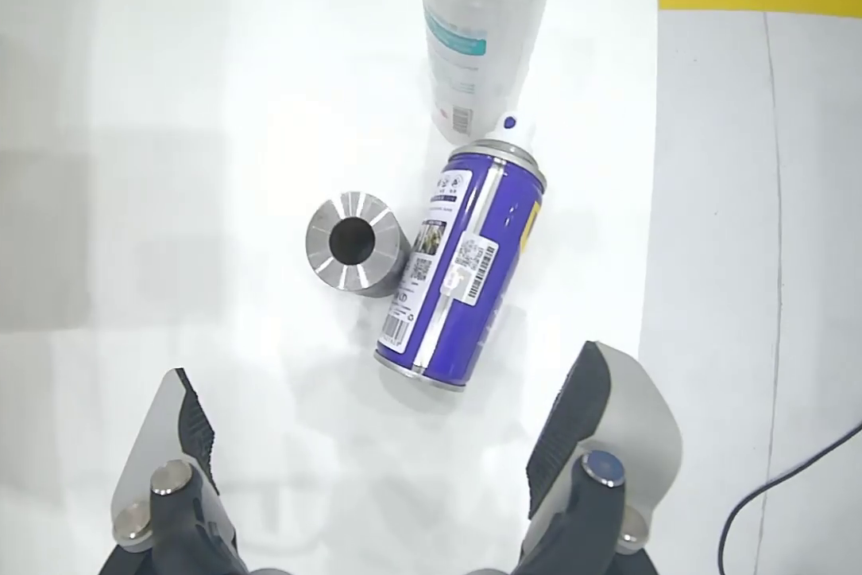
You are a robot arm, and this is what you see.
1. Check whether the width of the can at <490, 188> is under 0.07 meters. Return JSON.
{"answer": true}
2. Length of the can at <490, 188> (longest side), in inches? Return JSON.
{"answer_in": 4.5}
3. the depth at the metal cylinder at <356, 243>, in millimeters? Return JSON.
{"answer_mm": 157}
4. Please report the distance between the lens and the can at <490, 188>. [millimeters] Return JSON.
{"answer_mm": 149}
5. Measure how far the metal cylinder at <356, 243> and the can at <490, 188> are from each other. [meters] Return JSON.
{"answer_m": 0.057}
